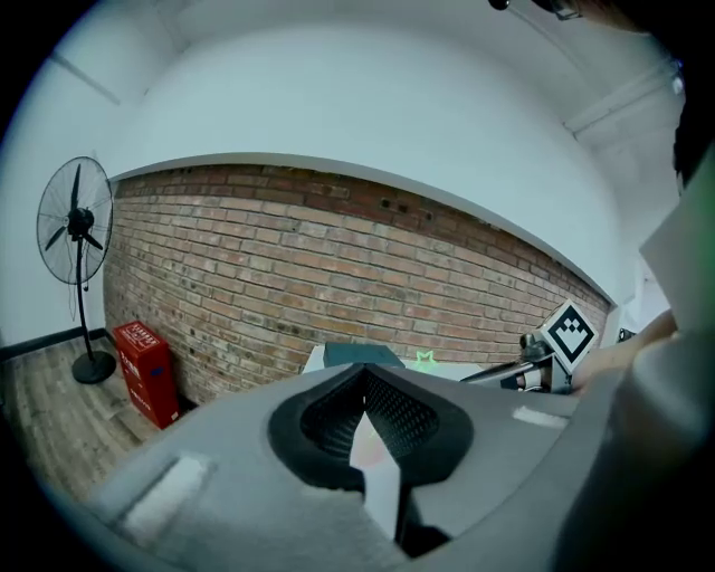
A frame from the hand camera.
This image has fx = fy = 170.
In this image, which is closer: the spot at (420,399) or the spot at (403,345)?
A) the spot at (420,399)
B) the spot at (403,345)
A)
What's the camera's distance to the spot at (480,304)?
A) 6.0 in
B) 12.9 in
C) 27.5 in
C)
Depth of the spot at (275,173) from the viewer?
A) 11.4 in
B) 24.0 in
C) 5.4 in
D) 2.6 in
B)
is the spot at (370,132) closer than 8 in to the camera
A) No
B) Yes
A)
